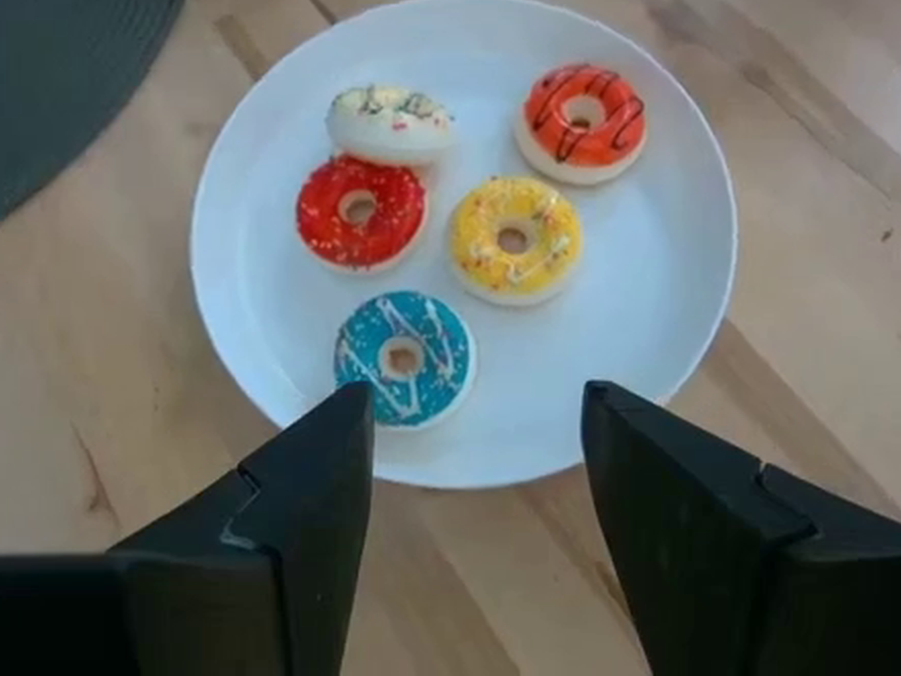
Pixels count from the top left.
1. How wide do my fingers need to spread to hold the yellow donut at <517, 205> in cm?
About 4.5 cm
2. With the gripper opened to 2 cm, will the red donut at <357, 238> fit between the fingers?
No
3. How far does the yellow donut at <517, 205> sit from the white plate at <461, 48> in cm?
About 8.3 cm
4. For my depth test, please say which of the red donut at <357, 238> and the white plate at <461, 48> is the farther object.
The white plate
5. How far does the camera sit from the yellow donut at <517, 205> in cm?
About 24.2 cm
